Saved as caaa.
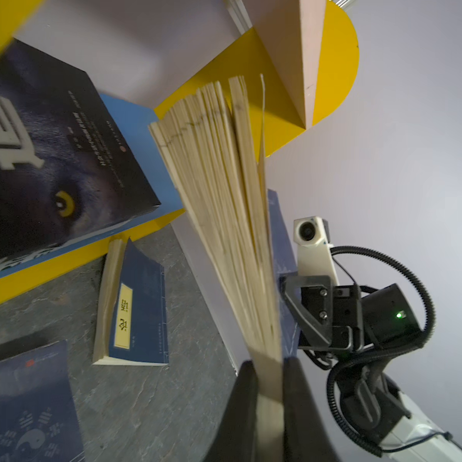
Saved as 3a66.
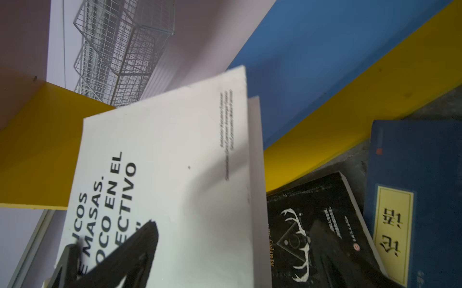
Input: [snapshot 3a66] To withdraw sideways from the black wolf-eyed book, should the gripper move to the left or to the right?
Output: left
